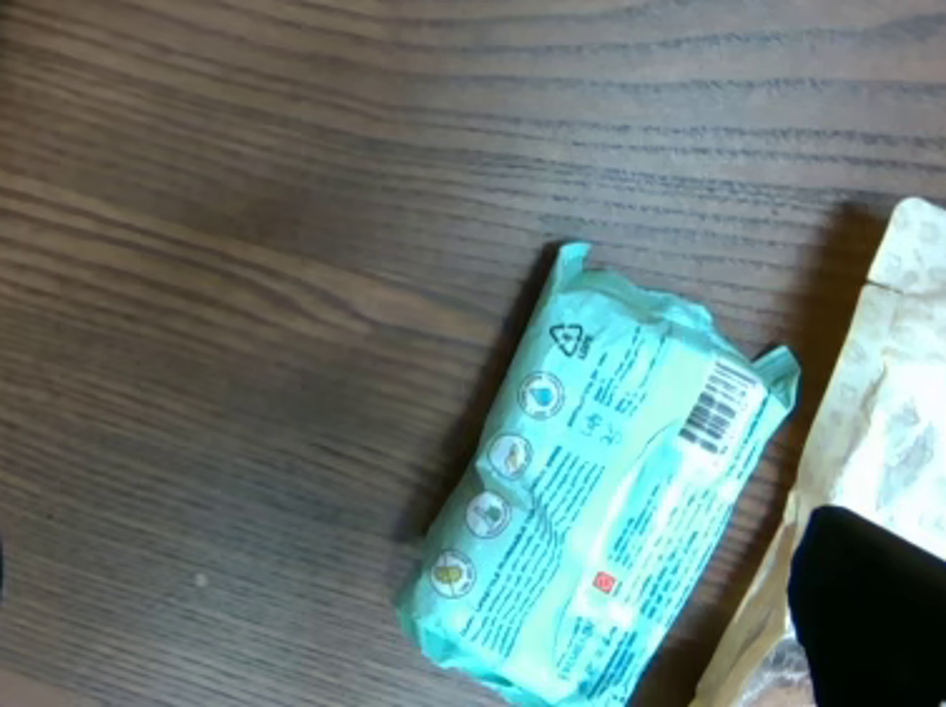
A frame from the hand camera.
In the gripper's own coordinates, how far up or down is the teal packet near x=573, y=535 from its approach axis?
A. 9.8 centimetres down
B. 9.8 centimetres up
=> A. 9.8 centimetres down
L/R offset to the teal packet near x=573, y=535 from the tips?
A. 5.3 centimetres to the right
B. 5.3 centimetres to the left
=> A. 5.3 centimetres to the right
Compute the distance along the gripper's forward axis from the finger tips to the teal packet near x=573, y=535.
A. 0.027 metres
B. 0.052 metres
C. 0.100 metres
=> C. 0.100 metres
